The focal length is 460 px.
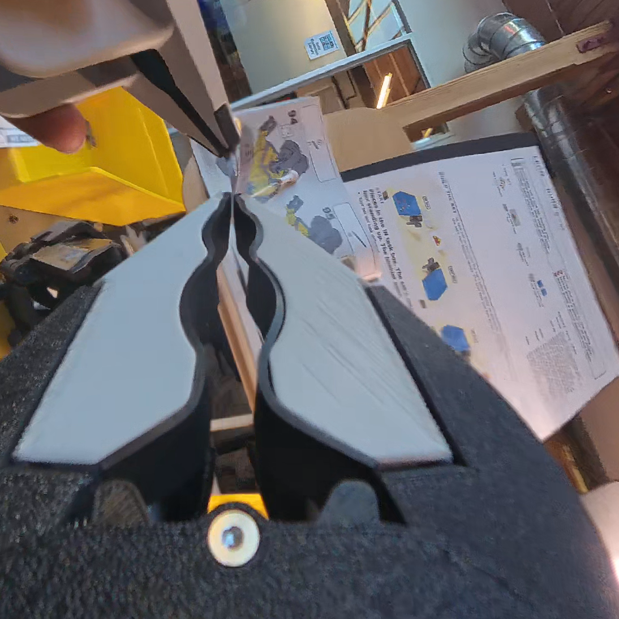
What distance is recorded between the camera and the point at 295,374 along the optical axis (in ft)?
0.259

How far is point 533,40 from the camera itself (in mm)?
2948

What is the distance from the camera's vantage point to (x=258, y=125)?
38.6 cm

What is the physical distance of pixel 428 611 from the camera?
54 mm

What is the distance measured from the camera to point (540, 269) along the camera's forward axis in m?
0.546

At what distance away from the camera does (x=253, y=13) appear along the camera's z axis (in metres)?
4.003

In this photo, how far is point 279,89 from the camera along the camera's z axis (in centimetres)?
387.4

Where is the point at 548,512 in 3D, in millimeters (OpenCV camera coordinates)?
(29, 24, 68)

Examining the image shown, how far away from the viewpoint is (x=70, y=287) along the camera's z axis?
0.447ft

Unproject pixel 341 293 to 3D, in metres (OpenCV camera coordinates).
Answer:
(0.005, -0.004, 0.096)

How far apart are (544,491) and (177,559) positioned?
4.8 centimetres

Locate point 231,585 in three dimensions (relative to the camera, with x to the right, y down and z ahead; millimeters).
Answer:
(-9, 29, 54)

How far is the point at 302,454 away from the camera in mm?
75
